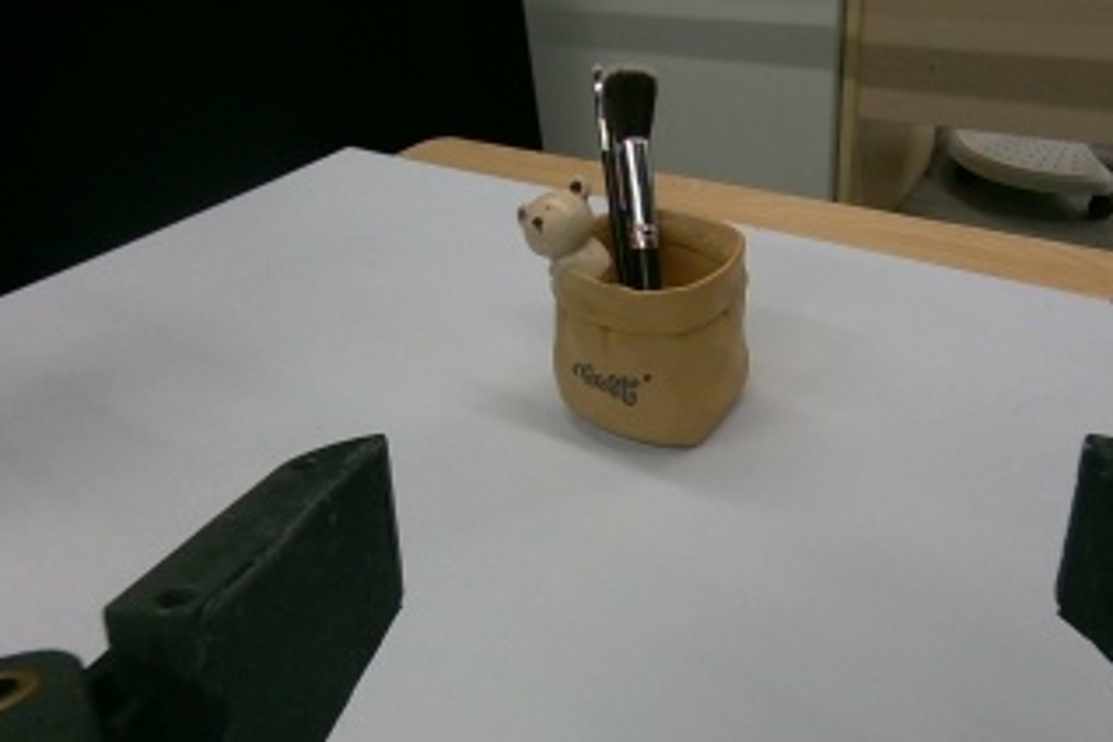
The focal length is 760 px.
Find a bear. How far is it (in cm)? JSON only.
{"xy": [554, 218], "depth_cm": 27.8}
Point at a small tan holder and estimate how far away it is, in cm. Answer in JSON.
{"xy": [649, 344], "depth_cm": 28.6}
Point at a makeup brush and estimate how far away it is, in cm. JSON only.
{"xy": [628, 85], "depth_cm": 31.1}
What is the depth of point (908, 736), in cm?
21.6
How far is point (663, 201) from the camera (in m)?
0.560
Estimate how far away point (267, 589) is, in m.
0.067
